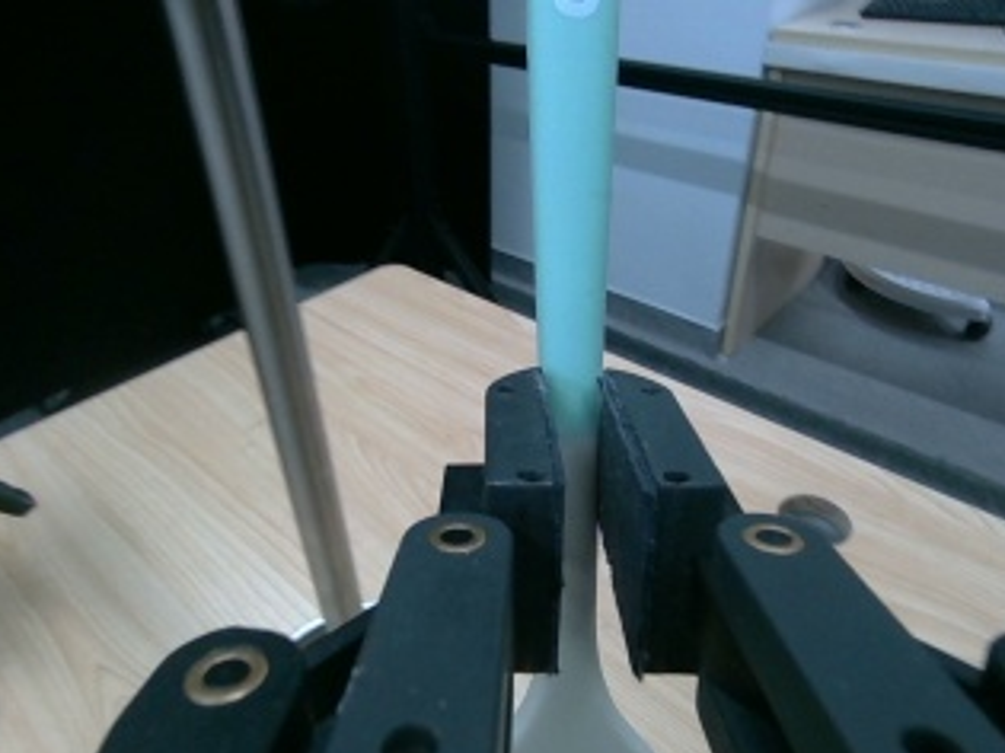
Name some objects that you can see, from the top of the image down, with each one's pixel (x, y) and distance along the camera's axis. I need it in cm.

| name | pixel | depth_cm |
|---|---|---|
| silver metal pole | [212, 49] | 17.9 |
| office chair | [917, 295] | 169.0 |

